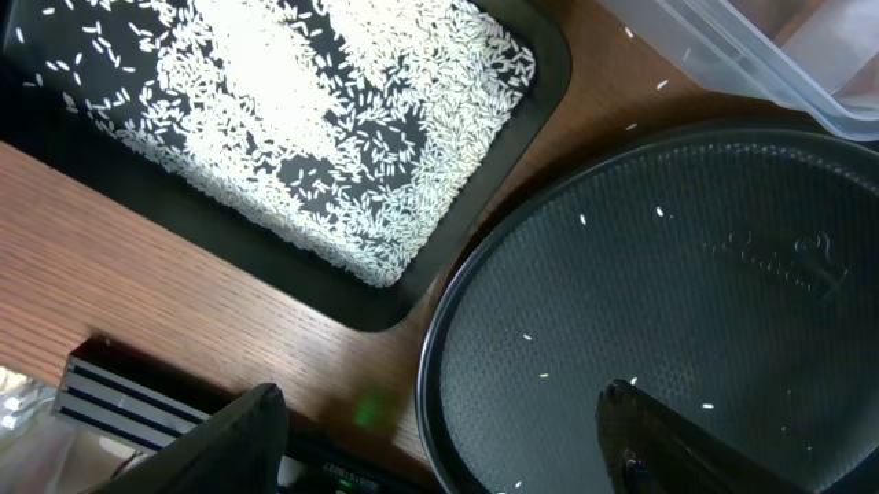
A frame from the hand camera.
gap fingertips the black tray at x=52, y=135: 27.3 cm
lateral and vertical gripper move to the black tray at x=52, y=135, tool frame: left 21.1 cm / up 2.2 cm
